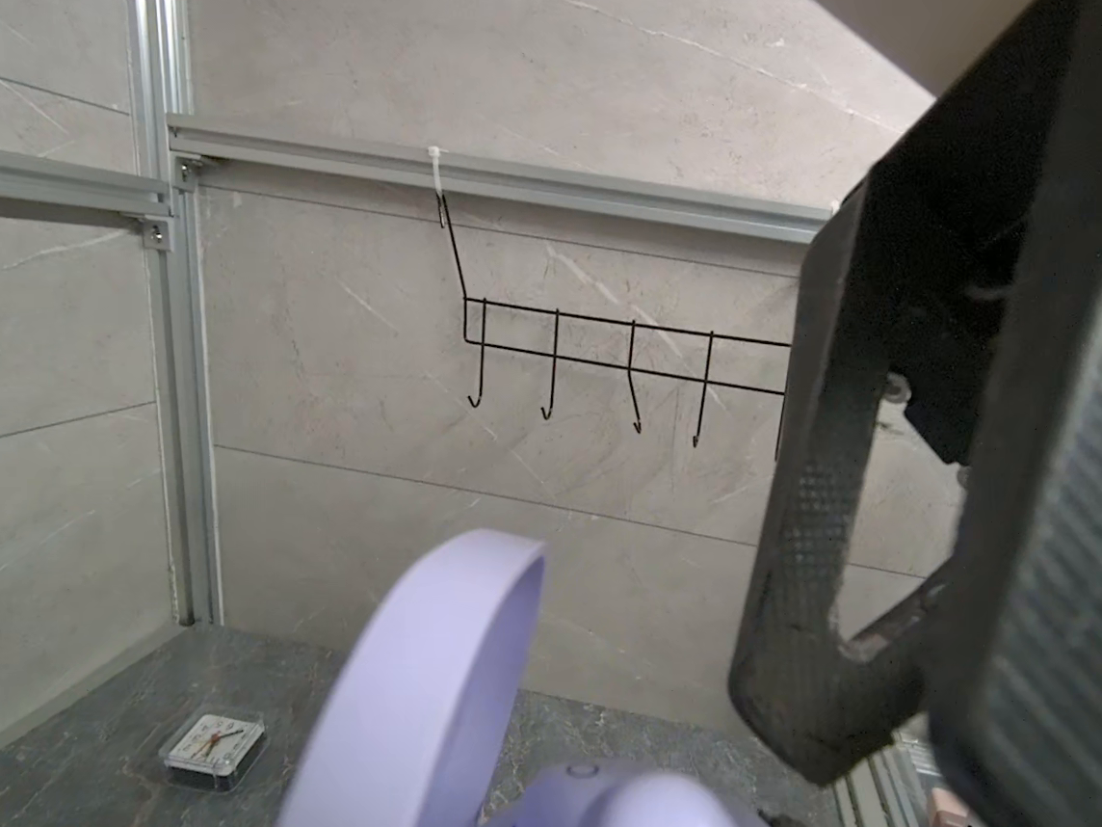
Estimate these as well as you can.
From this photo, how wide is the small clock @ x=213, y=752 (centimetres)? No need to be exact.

7

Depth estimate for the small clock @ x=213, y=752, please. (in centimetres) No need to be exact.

53

